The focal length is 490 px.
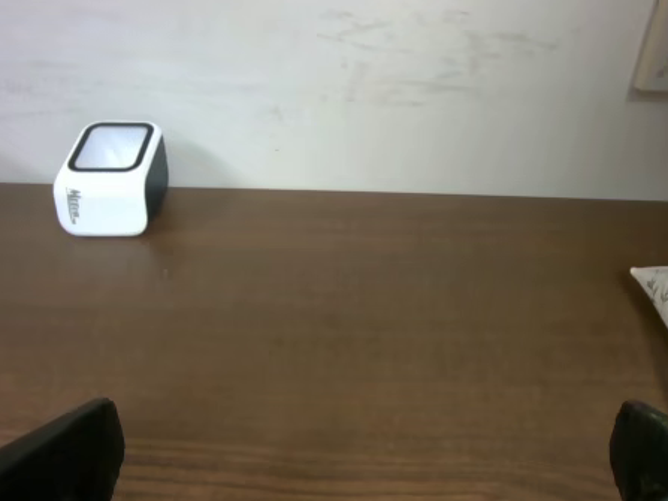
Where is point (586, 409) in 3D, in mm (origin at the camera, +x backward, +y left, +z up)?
(-313, -169, -106)

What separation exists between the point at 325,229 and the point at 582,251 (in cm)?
27.4

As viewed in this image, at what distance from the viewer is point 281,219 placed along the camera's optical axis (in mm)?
556

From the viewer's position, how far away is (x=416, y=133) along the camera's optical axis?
0.58m

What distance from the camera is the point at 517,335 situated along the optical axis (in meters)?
0.38

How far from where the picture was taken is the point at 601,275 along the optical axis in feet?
1.49

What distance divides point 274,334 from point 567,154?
434mm

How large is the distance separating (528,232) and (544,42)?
0.21m

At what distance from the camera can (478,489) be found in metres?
0.27

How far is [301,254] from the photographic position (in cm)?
48.6

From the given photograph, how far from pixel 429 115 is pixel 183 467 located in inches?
17.90

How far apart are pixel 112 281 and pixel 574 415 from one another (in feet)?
1.28

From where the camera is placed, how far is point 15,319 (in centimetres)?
39.9

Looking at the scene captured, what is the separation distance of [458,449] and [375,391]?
0.218 ft

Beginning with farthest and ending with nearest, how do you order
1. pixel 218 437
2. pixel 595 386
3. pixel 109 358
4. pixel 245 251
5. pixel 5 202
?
pixel 5 202 → pixel 245 251 → pixel 109 358 → pixel 595 386 → pixel 218 437

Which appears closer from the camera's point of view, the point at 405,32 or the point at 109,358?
the point at 109,358

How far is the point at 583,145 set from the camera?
1.897 feet

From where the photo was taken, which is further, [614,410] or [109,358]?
[109,358]

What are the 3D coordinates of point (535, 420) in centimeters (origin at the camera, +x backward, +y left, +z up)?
(-30.5, -13.0, -11.0)

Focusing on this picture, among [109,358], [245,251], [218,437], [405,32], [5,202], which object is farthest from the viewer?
[5,202]

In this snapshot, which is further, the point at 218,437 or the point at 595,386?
the point at 595,386

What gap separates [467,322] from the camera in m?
0.39

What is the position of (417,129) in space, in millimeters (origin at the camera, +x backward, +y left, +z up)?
(-581, -102, 146)
